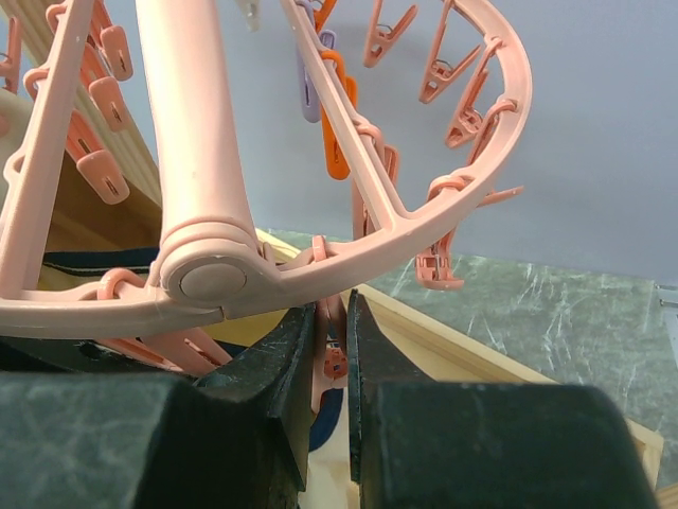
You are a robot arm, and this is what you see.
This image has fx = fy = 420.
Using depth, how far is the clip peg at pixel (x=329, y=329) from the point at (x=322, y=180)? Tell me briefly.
Straight line: 45.8 cm.

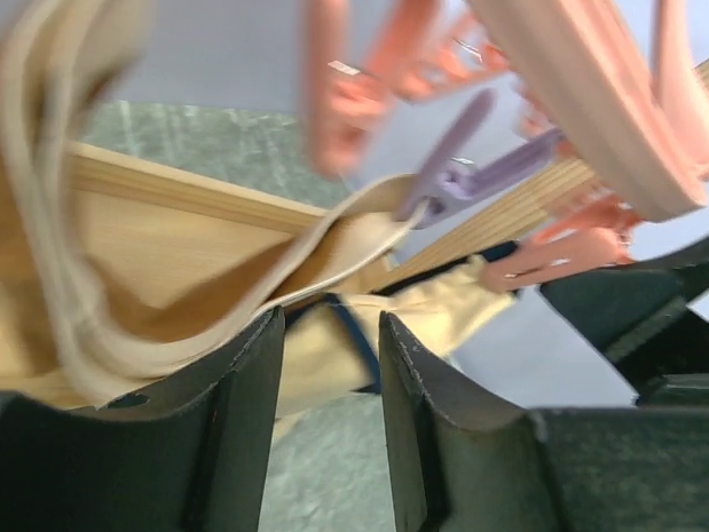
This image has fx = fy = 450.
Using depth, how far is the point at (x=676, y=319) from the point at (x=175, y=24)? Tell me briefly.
Straight line: 52.1 cm.

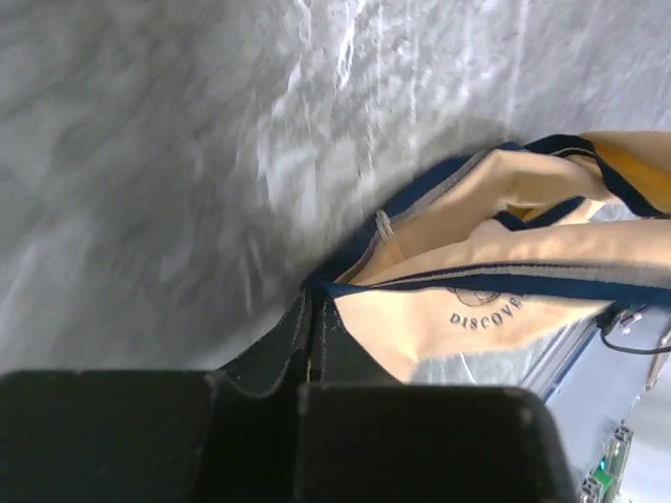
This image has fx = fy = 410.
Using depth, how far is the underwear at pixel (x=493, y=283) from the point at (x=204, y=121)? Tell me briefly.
Straight line: 10.7 cm.

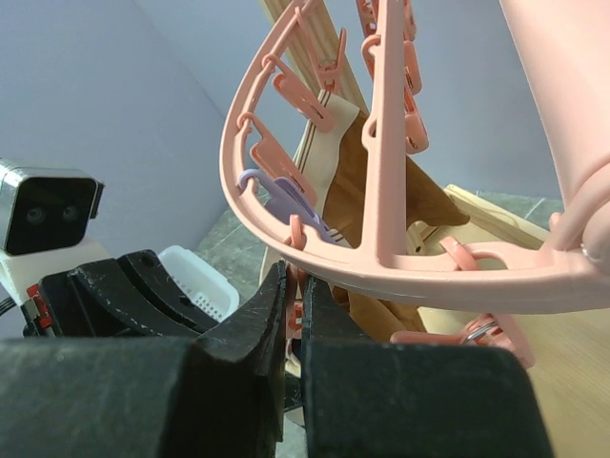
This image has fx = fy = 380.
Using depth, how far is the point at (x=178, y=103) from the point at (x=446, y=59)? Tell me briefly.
Straight line: 56.1 cm.

